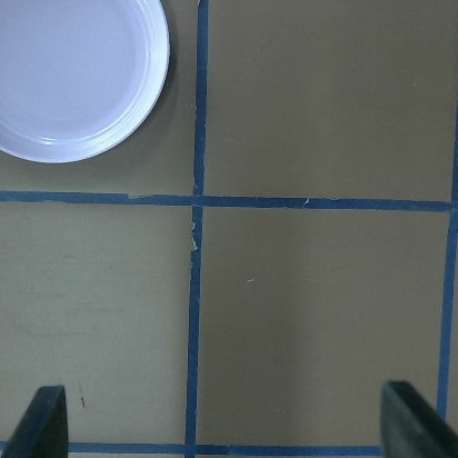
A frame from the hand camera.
In the gripper's frame, the plate near [52, 48] sits relative to its pointing line, up or down, at seventeen centimetres up.
The plate near [52, 48] has a depth from the camera of forty-seven centimetres.
The sideways correction needed to align the end effector with the plate near [52, 48] is thirteen centimetres to the left.
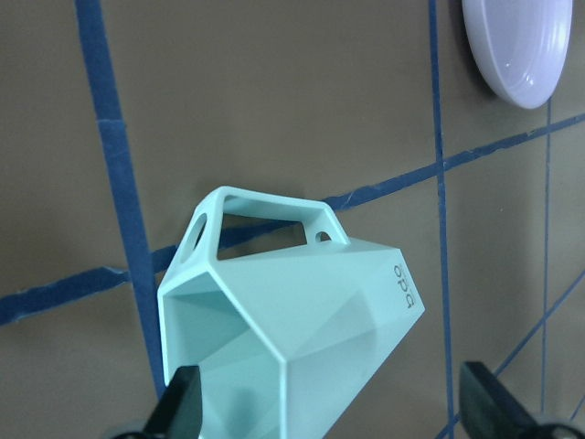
In the gripper's frame, the plate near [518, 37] sits relative to its pointing line, up or down, at twenty centimetres up.
The plate has a depth from the camera of forty centimetres.
The sideways correction needed to align the end effector with the plate is twenty centimetres to the right.
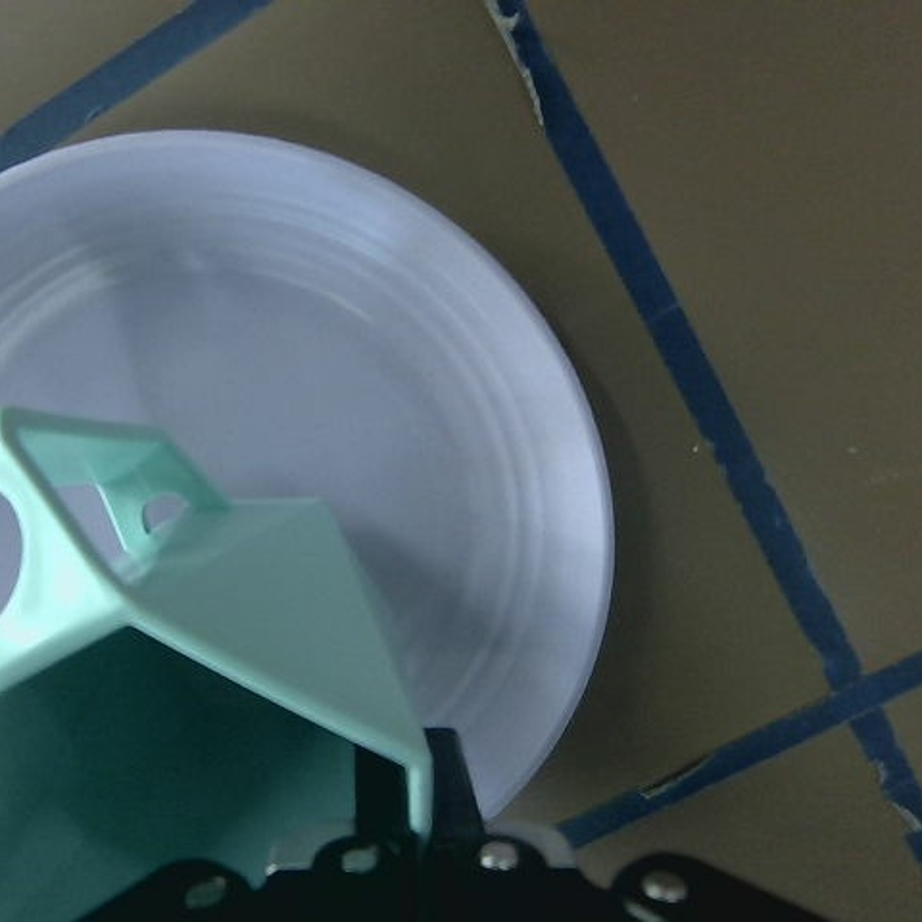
In the gripper's frame, the plate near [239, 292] sits relative to its pointing line, up or down, at nine centimetres up.
The plate has a depth from the camera of twenty-two centimetres.
The sideways correction needed to align the end effector with the plate is four centimetres to the left.
